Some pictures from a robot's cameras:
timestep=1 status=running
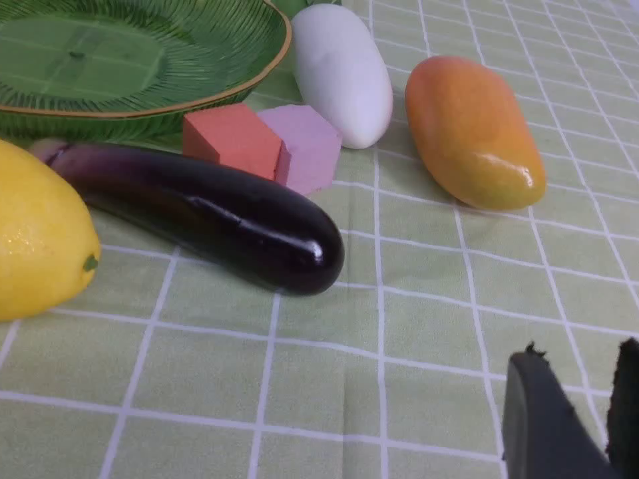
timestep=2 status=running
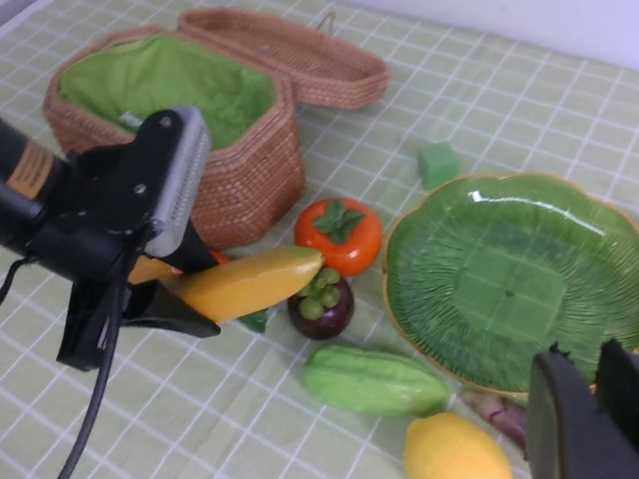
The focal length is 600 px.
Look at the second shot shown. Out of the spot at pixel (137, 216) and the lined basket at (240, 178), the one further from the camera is the lined basket at (240, 178).
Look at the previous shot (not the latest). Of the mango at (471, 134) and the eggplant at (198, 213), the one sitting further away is the mango.
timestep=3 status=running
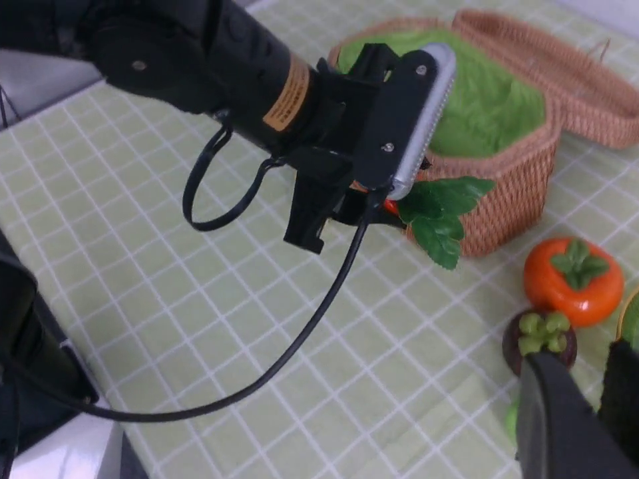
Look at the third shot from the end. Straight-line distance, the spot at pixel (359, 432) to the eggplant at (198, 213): 110 millimeters.
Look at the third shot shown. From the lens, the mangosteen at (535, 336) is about 505 millimeters away.
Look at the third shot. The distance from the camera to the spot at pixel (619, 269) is 543 millimeters.
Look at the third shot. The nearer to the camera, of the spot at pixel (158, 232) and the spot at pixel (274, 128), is the spot at pixel (274, 128).
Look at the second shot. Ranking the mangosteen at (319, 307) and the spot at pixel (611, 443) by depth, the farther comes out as the mangosteen at (319, 307).
